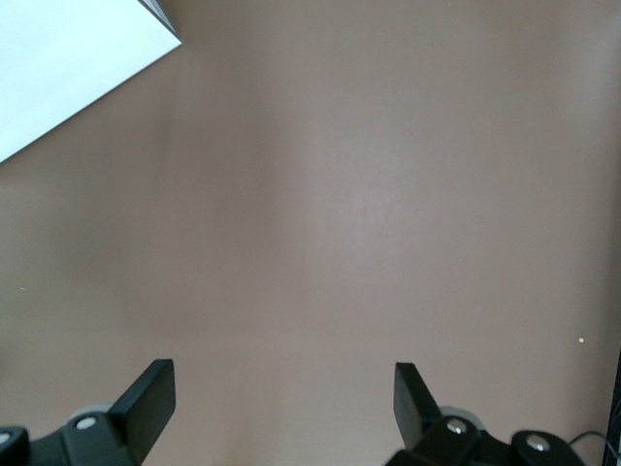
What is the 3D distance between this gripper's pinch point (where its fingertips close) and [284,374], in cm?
40.6

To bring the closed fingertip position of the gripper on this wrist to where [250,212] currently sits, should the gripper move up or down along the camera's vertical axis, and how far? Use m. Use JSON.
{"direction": "up", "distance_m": 0.090}

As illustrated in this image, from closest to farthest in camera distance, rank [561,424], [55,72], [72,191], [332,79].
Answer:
[55,72] → [332,79] → [72,191] → [561,424]

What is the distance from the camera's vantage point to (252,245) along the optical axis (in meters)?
0.509

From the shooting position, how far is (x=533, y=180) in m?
0.489

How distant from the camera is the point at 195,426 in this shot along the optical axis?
561 millimetres

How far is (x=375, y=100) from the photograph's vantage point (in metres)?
0.474

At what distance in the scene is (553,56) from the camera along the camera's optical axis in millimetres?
461

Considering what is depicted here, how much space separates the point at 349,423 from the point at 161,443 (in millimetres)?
288

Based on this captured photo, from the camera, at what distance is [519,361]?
0.534m

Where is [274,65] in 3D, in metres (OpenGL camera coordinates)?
(-0.049, 0.211, -0.468)

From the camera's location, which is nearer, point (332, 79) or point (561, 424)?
point (332, 79)

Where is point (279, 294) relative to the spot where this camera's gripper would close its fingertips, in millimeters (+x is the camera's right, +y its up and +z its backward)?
(-35, -24, -358)

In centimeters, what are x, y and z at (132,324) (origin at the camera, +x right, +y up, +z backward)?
(-25.8, -12.9, -53.3)

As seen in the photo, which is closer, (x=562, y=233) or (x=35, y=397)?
(x=562, y=233)

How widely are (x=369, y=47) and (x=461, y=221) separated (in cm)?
25.3

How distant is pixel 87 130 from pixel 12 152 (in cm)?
10.2

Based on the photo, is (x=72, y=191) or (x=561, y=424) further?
(x=561, y=424)

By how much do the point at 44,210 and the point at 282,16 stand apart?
0.406 m

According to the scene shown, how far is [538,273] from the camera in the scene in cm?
51.1

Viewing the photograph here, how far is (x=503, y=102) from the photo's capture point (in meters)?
0.472

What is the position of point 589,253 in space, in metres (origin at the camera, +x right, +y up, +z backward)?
(0.376, -0.026, -0.505)

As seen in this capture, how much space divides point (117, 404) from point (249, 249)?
1.301 feet

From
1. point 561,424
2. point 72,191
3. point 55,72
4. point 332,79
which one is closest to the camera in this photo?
point 55,72

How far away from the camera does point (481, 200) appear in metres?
0.494

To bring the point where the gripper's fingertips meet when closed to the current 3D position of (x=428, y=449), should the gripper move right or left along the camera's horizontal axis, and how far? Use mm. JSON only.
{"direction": "right", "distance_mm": 41}

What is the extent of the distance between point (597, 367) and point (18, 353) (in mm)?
839
